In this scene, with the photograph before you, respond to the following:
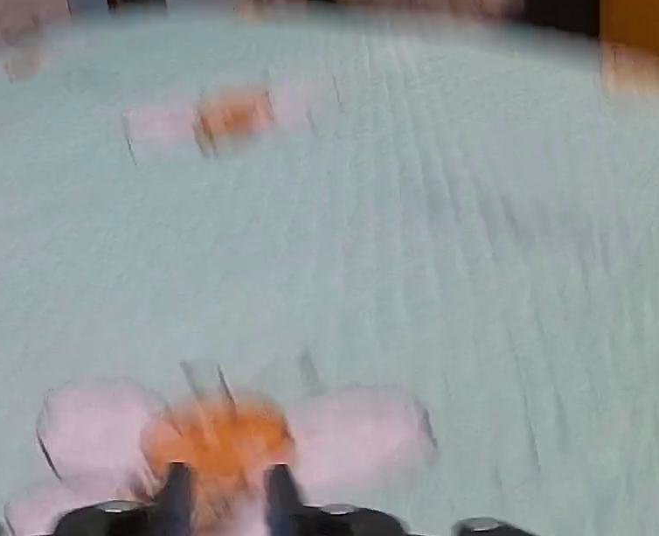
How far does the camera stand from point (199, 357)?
0.26 m

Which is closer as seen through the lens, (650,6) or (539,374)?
(539,374)

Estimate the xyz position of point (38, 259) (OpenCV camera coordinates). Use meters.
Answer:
(-0.165, -0.007, 0.348)

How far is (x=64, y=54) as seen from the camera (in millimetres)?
884

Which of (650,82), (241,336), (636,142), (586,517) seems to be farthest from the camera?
(650,82)

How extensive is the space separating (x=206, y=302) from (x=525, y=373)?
0.473ft

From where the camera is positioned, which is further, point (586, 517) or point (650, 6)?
point (650, 6)

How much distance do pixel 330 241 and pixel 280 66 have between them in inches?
14.57

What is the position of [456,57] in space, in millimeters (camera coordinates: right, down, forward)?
(129, -208, 617)

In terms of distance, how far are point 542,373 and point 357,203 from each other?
166 millimetres

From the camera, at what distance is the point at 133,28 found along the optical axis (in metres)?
0.98

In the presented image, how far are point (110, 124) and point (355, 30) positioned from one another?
340 mm

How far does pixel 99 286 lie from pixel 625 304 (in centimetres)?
25.0

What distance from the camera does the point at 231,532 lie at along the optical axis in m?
0.18

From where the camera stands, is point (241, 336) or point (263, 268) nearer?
point (241, 336)

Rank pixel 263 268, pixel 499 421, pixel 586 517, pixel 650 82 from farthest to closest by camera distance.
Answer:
1. pixel 650 82
2. pixel 263 268
3. pixel 499 421
4. pixel 586 517

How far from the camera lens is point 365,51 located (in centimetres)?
66.1

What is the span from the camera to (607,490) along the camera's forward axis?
0.18 meters

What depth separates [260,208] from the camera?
372 millimetres

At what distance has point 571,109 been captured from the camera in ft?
1.55

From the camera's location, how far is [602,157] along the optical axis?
15.51 inches

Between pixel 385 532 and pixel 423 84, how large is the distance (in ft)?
1.65

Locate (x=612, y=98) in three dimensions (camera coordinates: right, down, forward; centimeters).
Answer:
(23.5, -14.1, 49.1)
